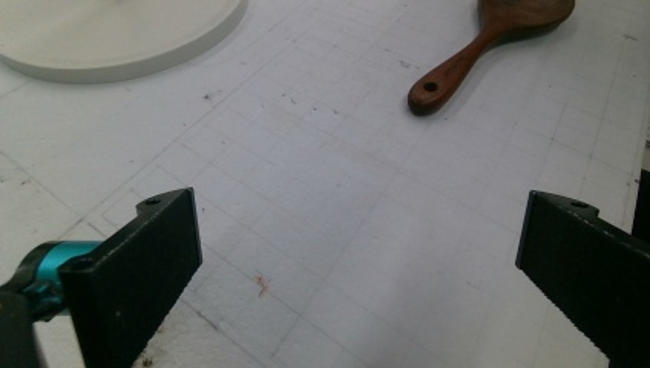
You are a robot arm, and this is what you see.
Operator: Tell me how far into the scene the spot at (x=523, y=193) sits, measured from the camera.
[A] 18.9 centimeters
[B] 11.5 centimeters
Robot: A
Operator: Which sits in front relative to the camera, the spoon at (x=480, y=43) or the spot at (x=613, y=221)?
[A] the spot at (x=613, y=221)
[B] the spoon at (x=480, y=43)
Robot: A
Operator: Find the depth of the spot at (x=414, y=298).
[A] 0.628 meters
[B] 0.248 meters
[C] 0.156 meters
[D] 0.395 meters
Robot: C
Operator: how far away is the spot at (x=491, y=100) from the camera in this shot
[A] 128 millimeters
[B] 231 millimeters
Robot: B
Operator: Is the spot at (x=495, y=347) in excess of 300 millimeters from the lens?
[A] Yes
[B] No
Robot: B
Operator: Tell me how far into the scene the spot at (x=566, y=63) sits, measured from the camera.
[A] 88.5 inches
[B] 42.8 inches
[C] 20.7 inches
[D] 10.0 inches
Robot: D
